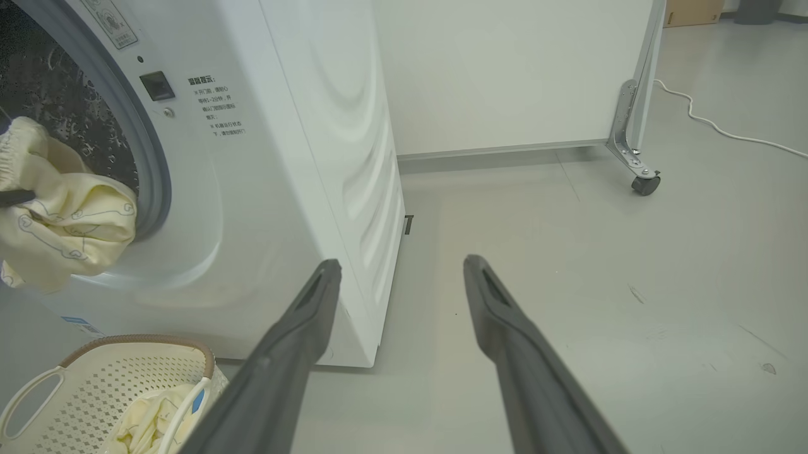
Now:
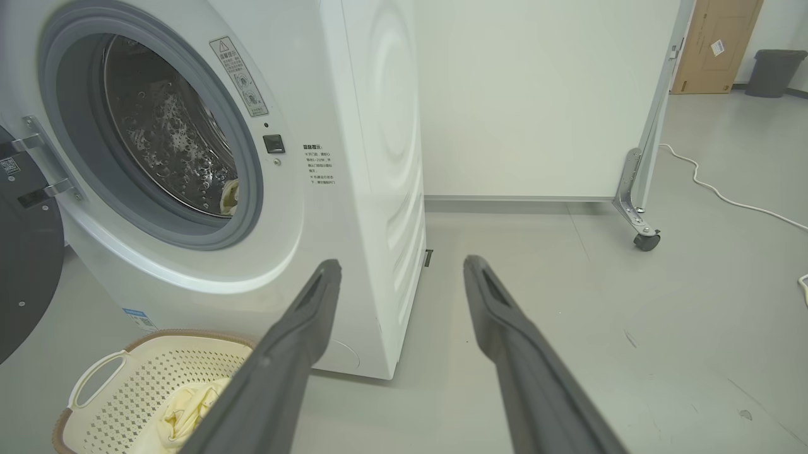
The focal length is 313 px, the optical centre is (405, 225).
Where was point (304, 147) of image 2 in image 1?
[191, 83]
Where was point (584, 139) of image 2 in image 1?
[573, 74]
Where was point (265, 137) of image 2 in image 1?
[143, 78]
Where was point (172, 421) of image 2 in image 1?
[126, 439]
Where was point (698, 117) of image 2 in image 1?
[688, 50]
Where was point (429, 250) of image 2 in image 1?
[409, 215]
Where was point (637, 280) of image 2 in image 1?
[639, 228]
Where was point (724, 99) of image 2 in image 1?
[713, 30]
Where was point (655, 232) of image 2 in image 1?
[655, 173]
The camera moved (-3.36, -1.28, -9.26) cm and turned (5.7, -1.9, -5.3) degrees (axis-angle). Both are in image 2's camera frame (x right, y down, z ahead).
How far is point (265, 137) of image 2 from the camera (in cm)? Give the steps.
Same point in image 1: (143, 78)
Lens distortion: too large to triangulate
Depth ≈ 35.4 cm
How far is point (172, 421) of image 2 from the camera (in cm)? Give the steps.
Same point in image 1: (126, 439)
Lens distortion: too large to triangulate
Depth ≈ 52.0 cm
